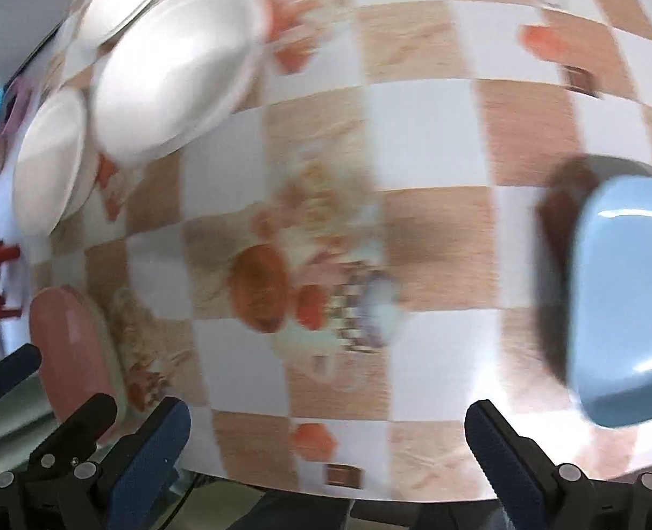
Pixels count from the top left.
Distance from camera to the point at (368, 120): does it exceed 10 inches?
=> no
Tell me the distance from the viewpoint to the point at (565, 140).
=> 16.1 centimeters or so.
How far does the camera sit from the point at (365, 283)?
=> The point at (365, 283) sits about 20.3 centimeters away.
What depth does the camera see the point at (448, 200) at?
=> It's roughly 18.6 centimeters from the lens.
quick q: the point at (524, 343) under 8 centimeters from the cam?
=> no
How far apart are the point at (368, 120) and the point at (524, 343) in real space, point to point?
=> My estimate is 17.1 centimeters.
